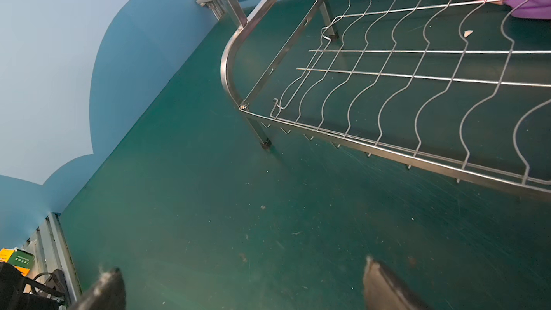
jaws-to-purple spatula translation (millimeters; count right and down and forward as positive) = [340, -75, 246]
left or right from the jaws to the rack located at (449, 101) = right
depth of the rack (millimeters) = 292
